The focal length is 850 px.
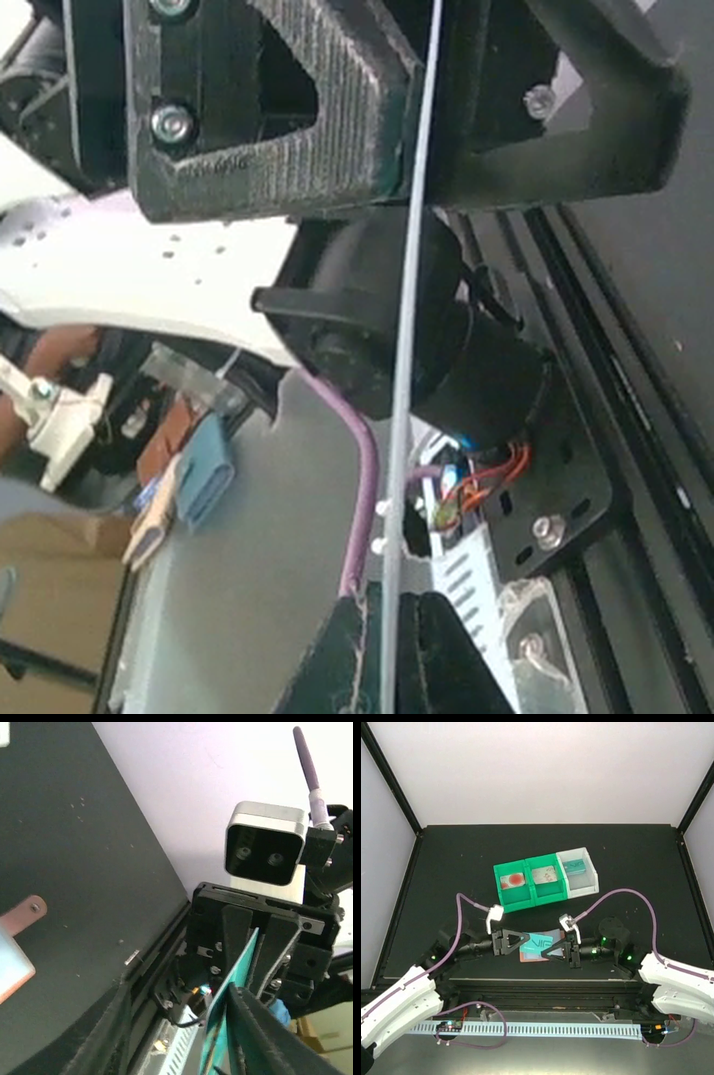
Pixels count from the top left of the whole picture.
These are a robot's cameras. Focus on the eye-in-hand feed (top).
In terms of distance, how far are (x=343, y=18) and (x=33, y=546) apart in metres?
2.972

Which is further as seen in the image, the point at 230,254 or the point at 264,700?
the point at 264,700

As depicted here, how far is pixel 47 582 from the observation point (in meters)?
2.764

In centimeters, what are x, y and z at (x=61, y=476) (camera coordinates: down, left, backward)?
(19.1, 47.4, -137.1)

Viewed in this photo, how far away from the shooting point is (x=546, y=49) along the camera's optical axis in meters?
0.159

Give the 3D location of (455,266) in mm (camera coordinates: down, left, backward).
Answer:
(-41, -44, -380)

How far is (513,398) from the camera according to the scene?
1.353ft

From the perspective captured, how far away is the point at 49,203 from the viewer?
1.495 feet

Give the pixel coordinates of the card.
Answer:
[408,317]

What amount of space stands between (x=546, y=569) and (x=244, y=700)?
0.892 ft

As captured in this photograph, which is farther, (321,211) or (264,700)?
(264,700)

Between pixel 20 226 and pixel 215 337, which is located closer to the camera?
pixel 215 337

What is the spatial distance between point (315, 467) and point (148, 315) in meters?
0.242

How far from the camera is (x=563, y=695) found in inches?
13.10

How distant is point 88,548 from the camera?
288.2cm

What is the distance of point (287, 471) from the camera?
0.682 m

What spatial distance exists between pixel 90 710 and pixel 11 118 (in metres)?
0.663

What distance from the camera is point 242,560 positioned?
671 mm
